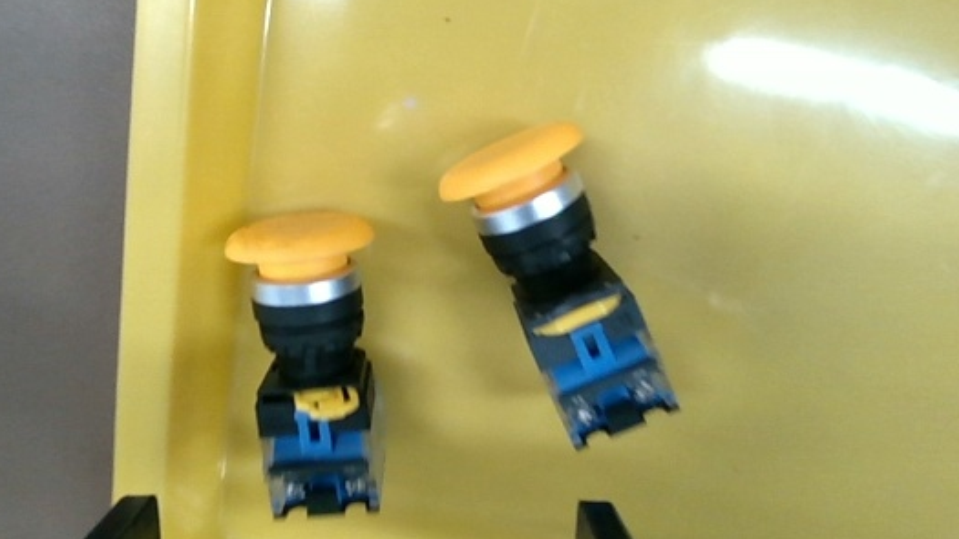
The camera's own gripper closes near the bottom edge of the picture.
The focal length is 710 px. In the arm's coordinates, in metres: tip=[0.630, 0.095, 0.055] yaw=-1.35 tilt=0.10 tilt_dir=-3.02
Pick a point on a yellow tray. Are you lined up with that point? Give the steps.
Yellow tray: pixel (755, 0)
Where the gripper would land: (380, 461)
Gap right in the image ≈ 0.102 m
Gap up in the image ≈ 0.120 m
Image right, in the arm's axes = (cos(yaw), sin(yaw)) = (cos(-1.35), sin(-1.35)) = (0.219, -0.976)
Image up, in the arm's axes = (-sin(yaw), cos(yaw)) = (0.976, 0.219)
Move = gap right × image right + gap up × image up = 0.102 × (0.219, -0.976) + 0.120 × (0.976, 0.219) = (0.139, -0.073) m
Target = tip + move = (0.630, 0.095) + (0.139, -0.073) = (0.769, 0.022) m
Distance to move = √(0.139² + (-0.073)²) = 0.157 m
Lined up (within 0.02 m)? 0.157 ≥ 0.02, so no
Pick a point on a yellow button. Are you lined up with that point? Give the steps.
Yellow button: pixel (516, 169)
Where the gripper would land: (380, 461)
Gap right in the image ≈ 0.034 m
Gap up in the image ≈ 0.078 m
Image right, in the arm's axes = (cos(yaw), sin(yaw)) = (cos(-1.35), sin(-1.35)) = (0.219, -0.976)
Image up, in the arm's axes = (-sin(yaw), cos(yaw)) = (0.976, 0.219)
Move = gap right × image right + gap up × image up = 0.034 × (0.219, -0.976) + 0.078 × (0.976, 0.219) = (0.084, -0.016) m
Target = tip + move = (0.630, 0.095) + (0.084, -0.016) = (0.714, 0.079) m
Distance to move = √(0.084² + (-0.016)²) = 0.086 m
Lined up (within 0.02 m)? 0.086 ≥ 0.02, so no
